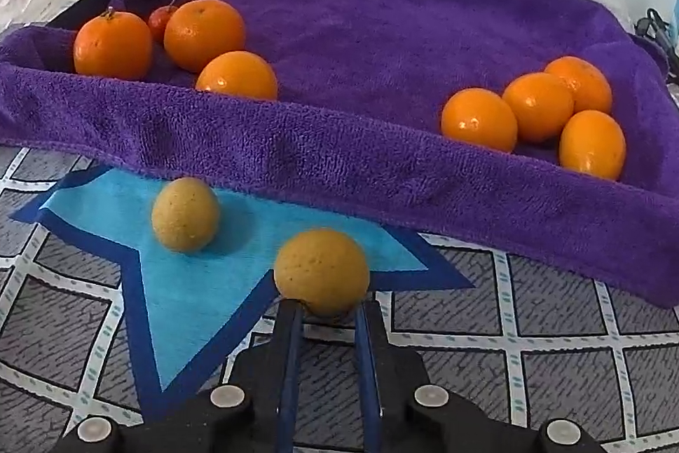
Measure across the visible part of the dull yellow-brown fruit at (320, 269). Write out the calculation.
True size ≈ 2.8 cm
Edges: (281, 247), (365, 294)
Apparent size = √((365 - 281)² + (294 - 247)²) = 96 px
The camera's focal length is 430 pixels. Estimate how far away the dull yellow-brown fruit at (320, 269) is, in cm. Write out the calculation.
Distance from the camera = focal length × true size / apparent size = 430 × 2.8 / 96 = 12.5 cm
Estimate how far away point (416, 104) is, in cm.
19.4
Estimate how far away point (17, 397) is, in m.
0.098
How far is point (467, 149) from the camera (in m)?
0.131
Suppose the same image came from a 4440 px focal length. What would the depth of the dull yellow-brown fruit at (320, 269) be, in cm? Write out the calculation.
Distance from the camera = focal length × true size / apparent size = 4440 × 2.8 / 96 = 129.5 cm
